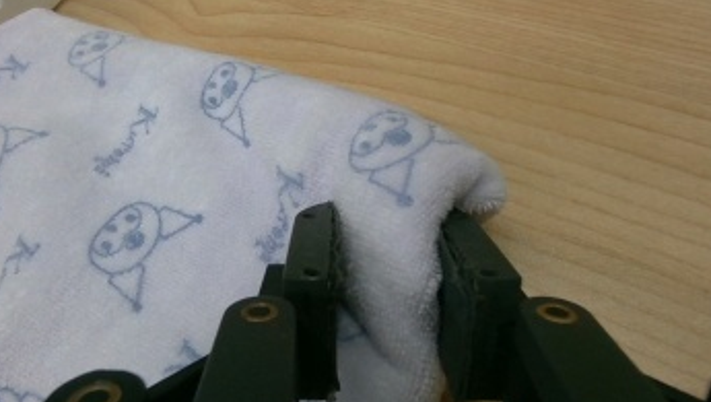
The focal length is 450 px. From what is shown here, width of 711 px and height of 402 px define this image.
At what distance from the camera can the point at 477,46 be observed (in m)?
0.151

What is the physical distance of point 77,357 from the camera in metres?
0.087

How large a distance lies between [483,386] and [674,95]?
10.6 centimetres

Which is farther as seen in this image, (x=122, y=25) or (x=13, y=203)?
(x=122, y=25)

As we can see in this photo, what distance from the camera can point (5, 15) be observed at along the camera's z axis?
197 mm

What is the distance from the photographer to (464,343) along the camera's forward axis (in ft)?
0.234

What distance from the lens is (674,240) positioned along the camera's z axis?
0.109m

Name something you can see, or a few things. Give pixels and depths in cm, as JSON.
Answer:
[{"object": "towel", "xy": [390, 275], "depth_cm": 8.2}]

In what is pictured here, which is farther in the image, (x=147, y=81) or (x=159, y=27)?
(x=159, y=27)

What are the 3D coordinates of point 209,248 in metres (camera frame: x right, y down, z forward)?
(-0.032, 0.010, 0.095)

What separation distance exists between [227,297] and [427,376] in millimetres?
42

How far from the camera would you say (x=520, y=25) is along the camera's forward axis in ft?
0.497

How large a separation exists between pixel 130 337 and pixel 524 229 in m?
0.096

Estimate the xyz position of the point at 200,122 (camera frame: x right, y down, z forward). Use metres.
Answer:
(-0.040, -0.020, 0.116)

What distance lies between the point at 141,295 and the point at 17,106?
89 millimetres

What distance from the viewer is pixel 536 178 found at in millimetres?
124

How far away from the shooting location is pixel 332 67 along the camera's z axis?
159mm

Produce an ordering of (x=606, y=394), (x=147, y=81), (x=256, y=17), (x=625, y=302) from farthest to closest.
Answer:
(x=256, y=17) > (x=147, y=81) > (x=625, y=302) > (x=606, y=394)
